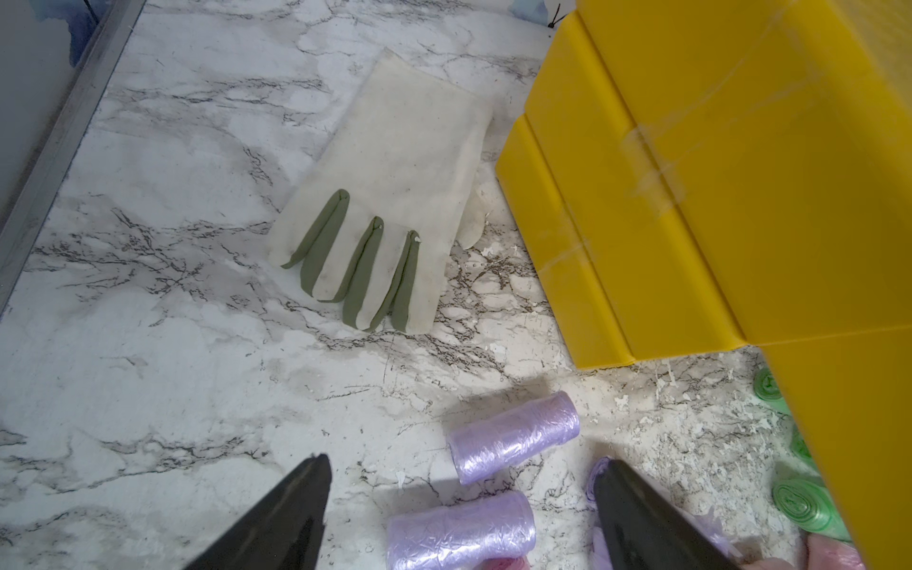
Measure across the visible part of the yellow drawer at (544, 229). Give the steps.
True size ≈ 19.6 cm
Opposite edges: (506, 142), (606, 366)
Size in the image = sqrt((606 - 506)^2 + (366 - 142)^2) = 245 px
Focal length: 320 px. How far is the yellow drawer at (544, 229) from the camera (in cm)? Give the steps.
Depth = focal length * true size / size in the image = 320 * 19.6 / 245 = 25.6 cm
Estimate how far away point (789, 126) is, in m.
0.115
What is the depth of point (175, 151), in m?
0.269
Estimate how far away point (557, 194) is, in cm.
24.4
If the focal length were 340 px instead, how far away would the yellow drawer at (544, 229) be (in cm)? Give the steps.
Depth = focal length * true size / size in the image = 340 * 19.6 / 245 = 27.2 cm
